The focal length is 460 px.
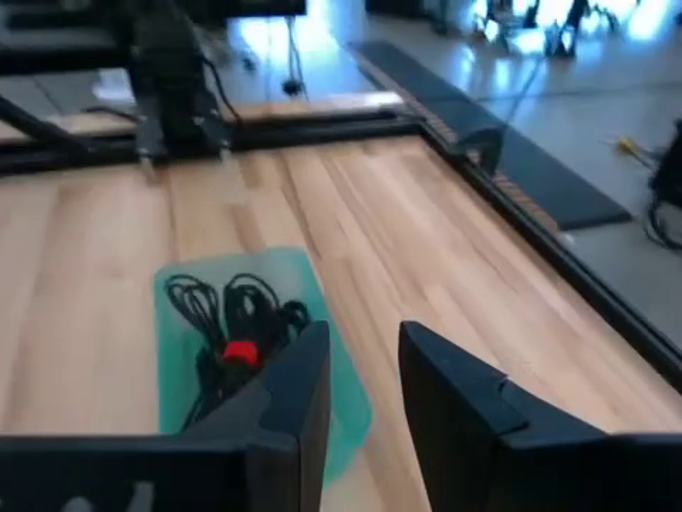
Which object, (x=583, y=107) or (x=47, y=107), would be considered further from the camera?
(x=583, y=107)

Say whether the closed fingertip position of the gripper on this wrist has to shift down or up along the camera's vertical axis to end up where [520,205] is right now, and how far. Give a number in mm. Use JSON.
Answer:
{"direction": "up", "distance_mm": 81}

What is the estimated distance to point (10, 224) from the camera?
1.622 feet

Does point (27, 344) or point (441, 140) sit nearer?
point (27, 344)

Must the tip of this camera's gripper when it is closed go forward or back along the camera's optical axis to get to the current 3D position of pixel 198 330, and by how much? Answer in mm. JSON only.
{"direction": "forward", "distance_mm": 239}

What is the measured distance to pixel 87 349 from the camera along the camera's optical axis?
1.237 ft

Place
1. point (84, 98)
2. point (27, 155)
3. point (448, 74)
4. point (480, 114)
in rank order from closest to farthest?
point (27, 155), point (84, 98), point (480, 114), point (448, 74)

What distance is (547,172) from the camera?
2.37 meters

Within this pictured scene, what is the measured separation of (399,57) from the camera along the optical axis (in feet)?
11.78

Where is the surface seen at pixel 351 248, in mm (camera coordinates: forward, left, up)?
(504, -11, 9)

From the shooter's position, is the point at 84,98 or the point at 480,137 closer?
the point at 480,137

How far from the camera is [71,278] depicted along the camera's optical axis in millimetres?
439

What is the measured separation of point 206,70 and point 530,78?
3.42 metres

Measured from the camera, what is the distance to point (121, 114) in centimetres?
69.9

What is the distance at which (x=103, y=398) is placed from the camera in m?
0.34

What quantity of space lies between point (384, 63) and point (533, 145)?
1.42 metres

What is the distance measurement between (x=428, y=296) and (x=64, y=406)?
0.33 m

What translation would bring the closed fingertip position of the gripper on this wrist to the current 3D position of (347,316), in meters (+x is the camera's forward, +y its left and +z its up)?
(0.317, 0.002, -0.037)

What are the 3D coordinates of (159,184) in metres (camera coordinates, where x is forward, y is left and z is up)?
(0.573, 0.231, 0.091)

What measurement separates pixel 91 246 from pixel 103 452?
0.51 meters

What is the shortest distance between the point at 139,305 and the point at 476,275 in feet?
1.10

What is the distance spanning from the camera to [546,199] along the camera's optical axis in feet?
7.09

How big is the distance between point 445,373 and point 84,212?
1.798 feet

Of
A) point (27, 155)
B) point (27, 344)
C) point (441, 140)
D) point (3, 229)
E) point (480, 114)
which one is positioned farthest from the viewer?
point (480, 114)

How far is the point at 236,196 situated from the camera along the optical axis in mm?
563

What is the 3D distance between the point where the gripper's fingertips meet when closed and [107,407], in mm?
307

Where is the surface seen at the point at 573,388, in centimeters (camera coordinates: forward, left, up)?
(38.4, -19.3, -11.1)
